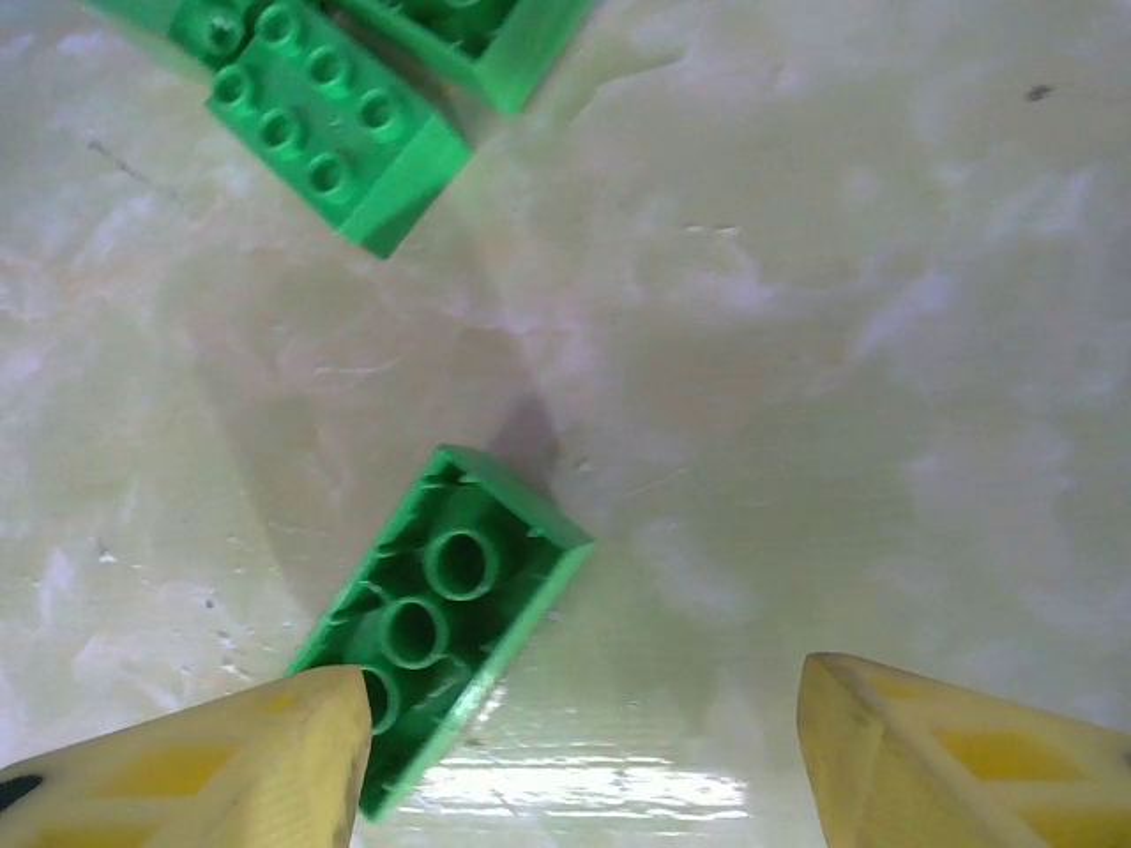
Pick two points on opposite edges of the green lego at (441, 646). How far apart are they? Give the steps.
Physical span ~ 3.3 cm
Endpoints: (349, 582), (493, 682)
Span in the image = sqrt((493 - 349)**2 + (682 - 582)**2) = 175 px
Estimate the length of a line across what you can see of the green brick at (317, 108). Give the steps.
Physical span ~ 5.1 cm
Endpoints: (246, 44), (426, 206)
Span in the image = sqrt((426 - 246)**2 + (206 - 44)**2) = 242 px
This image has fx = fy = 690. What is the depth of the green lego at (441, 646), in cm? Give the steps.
Distance from the camera = focal length * physical span / span in the image = 690 * 3.3 / 175 = 13.0 cm
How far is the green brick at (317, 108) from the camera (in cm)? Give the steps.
Distance from the camera = focal length * physical span / span in the image = 690 * 5.1 / 242 = 14.5 cm
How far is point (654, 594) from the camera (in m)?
0.14
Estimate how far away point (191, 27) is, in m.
0.14
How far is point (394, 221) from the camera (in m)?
0.15
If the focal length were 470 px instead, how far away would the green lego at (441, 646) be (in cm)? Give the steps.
Distance from the camera = focal length * physical span / span in the image = 470 * 3.3 / 175 = 8.9 cm
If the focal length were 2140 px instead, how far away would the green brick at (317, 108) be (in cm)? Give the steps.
Distance from the camera = focal length * physical span / span in the image = 2140 * 5.1 / 242 = 45.1 cm
